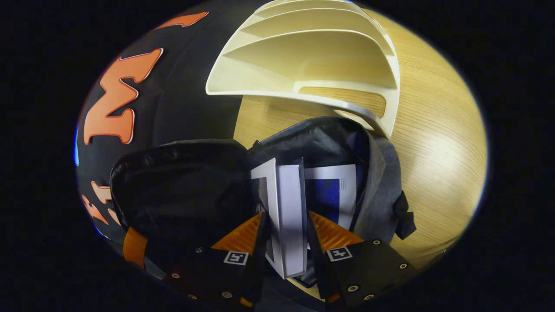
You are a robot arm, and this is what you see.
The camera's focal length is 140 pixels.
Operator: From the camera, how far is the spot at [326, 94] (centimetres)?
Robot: roughly 21.1 cm
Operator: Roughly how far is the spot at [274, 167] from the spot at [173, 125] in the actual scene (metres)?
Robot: roughly 0.481 m
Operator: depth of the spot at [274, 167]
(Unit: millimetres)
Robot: roughly 112 mm
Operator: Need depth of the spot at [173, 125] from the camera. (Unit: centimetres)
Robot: roughly 37.6 cm
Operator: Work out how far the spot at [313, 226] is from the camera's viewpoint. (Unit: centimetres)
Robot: roughly 9.8 cm
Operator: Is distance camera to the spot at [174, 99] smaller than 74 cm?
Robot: yes
